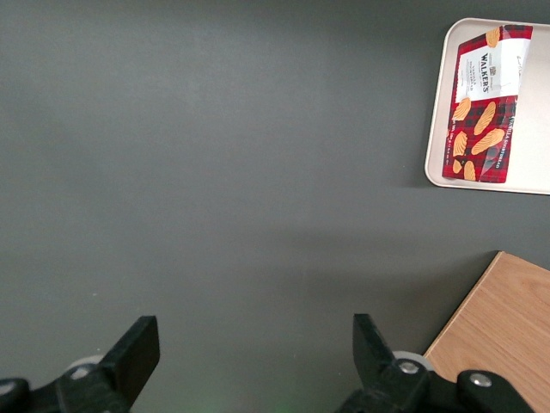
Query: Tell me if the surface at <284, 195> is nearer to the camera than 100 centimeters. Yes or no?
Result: Yes
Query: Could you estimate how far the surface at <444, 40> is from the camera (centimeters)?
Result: 53.1 centimeters
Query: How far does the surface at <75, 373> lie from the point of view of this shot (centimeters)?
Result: 10.2 centimeters
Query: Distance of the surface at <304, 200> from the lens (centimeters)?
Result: 58.1 centimeters
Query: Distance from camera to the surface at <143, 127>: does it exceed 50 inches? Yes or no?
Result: No
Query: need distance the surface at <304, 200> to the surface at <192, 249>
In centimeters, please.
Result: 21.8 centimeters
